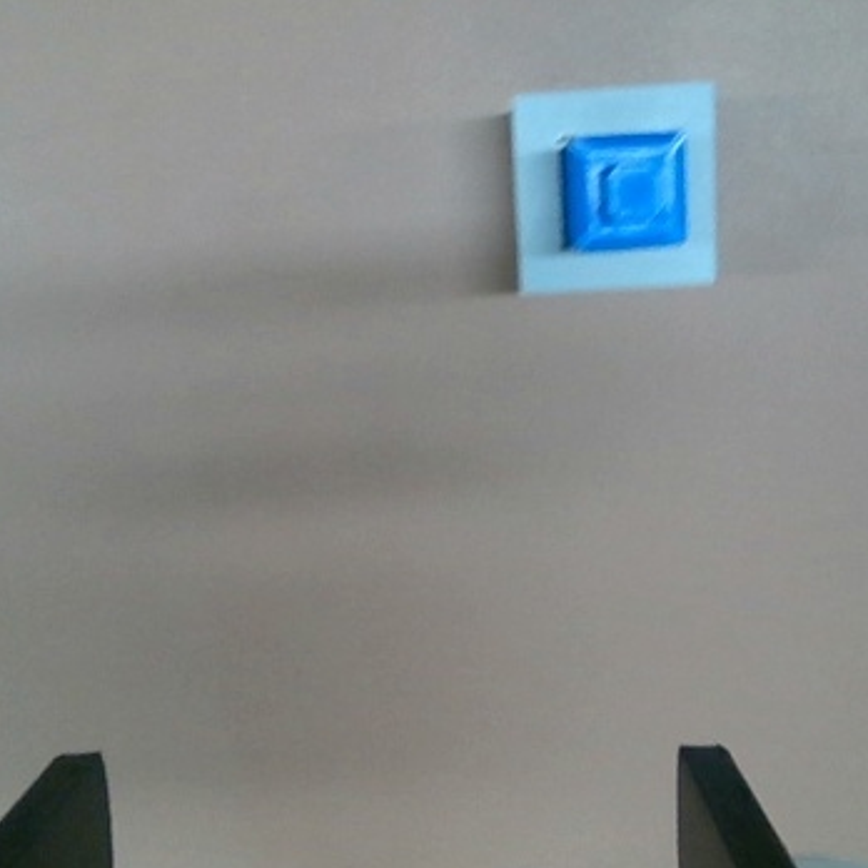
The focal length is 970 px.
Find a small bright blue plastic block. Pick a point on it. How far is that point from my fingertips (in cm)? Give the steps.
Where the fingertips would meet: pixel (402, 743), depth: about 15.5 cm
Small bright blue plastic block: pixel (627, 175), depth: about 42.3 cm
Ahead = object depth - fingertip depth = 42.3 - 15.5 = 26.8 cm
Right of the fingertips: about 8.2 cm
Down from the fingertips: about -15.8 cm
Distance = sqrt(ahead^2 + right^2 + down^2) = sqrt(26.8^2 + 8.2^2 + (-15.8)^2) = 32.2 cm
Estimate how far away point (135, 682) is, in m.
0.588
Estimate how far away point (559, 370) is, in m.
0.541
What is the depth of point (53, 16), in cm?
51.6
